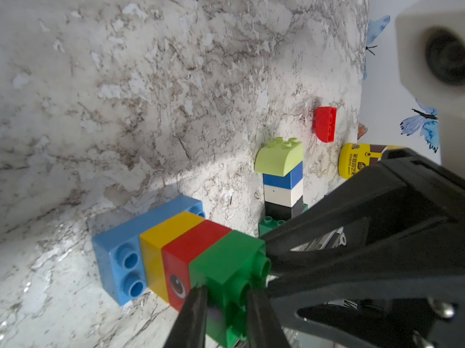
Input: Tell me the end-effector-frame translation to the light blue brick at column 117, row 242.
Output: 5.2 centimeters left / 0.3 centimeters up / 2.5 centimeters forward
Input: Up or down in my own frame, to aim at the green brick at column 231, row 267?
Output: up
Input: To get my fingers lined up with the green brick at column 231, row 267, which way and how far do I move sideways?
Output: 0.4 centimeters right
